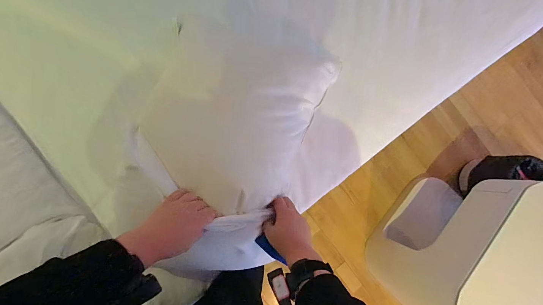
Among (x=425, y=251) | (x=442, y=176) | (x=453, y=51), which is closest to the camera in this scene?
(x=453, y=51)

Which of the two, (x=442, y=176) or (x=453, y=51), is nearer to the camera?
(x=453, y=51)

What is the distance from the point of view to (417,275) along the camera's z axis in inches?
48.64

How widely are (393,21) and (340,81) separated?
0.967 ft

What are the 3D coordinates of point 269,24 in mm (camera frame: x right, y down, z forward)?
(-5, -397, 854)

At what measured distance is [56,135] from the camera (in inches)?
30.32

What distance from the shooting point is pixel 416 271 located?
48.41 inches

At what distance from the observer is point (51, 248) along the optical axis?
653 mm

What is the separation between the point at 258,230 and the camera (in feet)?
1.85

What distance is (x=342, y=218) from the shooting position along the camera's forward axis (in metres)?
1.30

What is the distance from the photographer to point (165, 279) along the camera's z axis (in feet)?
2.23

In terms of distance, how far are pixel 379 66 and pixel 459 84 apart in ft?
0.95

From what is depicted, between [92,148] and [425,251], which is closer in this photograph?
[92,148]

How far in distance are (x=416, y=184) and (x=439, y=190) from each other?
0.10 meters

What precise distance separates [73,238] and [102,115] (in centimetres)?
33.7

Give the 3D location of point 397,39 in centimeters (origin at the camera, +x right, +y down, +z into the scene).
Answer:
(39.8, -35.8, 86.8)

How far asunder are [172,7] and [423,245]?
1.33 metres

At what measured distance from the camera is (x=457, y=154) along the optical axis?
4.478ft

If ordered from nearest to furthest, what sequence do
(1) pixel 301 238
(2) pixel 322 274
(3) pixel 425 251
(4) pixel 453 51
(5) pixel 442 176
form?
(2) pixel 322 274, (1) pixel 301 238, (4) pixel 453 51, (3) pixel 425 251, (5) pixel 442 176

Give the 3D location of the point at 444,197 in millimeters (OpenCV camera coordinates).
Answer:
(808, 210, 1285)

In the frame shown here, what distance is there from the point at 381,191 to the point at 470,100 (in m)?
0.69

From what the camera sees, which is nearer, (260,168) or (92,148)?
(260,168)

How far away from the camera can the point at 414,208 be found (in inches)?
50.65
